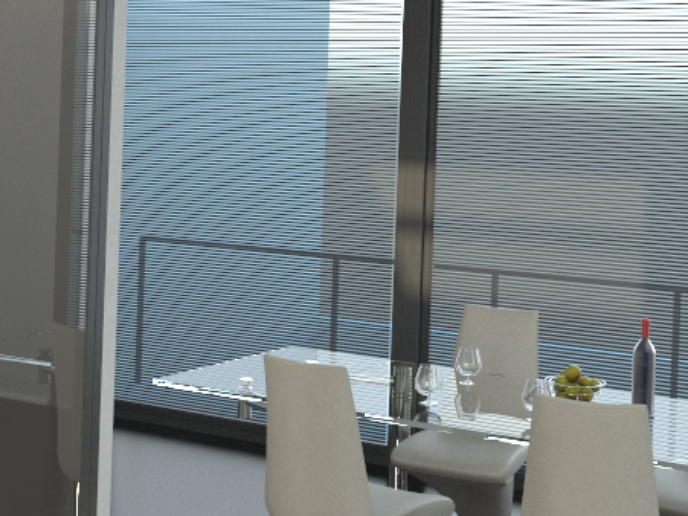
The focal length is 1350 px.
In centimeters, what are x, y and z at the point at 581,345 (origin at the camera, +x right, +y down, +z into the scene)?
(109, 40, 628)

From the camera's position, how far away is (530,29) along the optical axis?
6.27m

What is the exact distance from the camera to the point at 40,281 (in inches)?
125

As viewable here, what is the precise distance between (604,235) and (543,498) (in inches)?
98.1

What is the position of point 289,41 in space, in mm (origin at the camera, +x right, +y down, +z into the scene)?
(-286, -1121, 6964)

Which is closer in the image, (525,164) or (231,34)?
(525,164)

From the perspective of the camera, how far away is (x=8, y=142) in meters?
3.04

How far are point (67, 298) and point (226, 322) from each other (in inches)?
159

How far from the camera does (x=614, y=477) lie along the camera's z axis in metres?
3.79

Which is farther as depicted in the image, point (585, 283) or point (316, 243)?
point (316, 243)

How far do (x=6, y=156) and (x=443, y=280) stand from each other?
12.4 feet

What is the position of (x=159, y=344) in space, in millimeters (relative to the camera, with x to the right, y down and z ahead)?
(-1015, 469, 7519)

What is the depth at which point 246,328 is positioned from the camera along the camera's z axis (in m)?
7.22

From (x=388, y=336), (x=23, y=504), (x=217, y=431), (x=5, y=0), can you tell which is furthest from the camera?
(x=217, y=431)

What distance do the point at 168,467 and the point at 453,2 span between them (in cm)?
264

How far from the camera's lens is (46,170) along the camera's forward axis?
124 inches

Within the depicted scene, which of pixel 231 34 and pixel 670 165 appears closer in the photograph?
pixel 670 165

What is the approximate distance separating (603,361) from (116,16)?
356 centimetres

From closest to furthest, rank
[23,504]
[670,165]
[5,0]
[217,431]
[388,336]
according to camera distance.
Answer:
[5,0], [23,504], [670,165], [388,336], [217,431]

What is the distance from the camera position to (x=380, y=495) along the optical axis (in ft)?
14.9

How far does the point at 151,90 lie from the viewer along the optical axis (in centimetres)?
741

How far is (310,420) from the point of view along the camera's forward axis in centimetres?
423

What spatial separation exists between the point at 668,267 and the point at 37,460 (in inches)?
142
